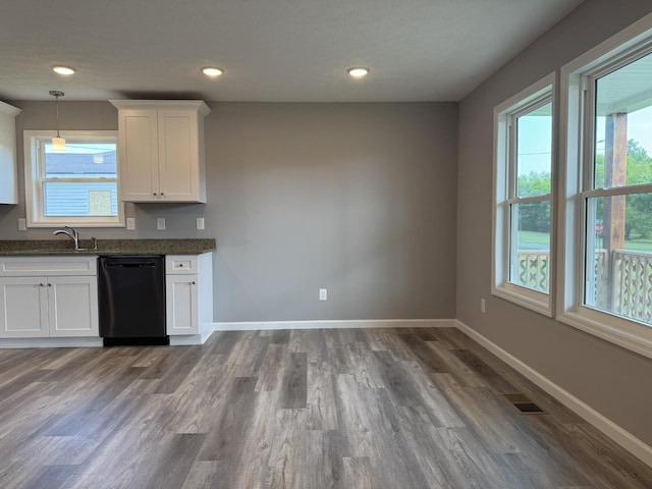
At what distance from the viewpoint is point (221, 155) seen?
13.8ft

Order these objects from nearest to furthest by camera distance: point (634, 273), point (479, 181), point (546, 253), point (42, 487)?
point (42, 487) → point (634, 273) → point (546, 253) → point (479, 181)

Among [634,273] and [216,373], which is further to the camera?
[216,373]

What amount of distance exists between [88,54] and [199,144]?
120 centimetres

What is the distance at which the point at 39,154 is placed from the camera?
4.16 metres

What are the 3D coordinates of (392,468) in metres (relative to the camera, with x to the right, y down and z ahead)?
(0.31, 1.03, 1.83)

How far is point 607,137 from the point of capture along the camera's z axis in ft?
7.45

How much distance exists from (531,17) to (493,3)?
0.34m

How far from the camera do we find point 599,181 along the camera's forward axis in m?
2.33

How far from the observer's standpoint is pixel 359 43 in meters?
2.80

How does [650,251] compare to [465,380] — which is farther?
[465,380]

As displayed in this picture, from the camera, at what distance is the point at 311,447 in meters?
2.00

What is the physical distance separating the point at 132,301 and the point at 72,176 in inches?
63.7

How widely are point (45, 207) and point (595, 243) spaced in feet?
16.1

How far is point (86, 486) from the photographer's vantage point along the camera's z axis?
1.71 meters

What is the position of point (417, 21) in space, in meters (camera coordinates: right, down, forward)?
(0.57, -1.40, 2.50)

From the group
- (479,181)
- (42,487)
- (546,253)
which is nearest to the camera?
(42,487)

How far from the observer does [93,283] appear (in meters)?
3.63

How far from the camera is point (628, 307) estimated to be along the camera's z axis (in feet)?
7.13

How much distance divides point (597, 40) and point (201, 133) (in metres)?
3.33

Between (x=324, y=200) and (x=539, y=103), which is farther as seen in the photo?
(x=324, y=200)

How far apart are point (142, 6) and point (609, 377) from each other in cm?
330

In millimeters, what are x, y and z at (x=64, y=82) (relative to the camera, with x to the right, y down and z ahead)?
(-2315, -1440, 3531)
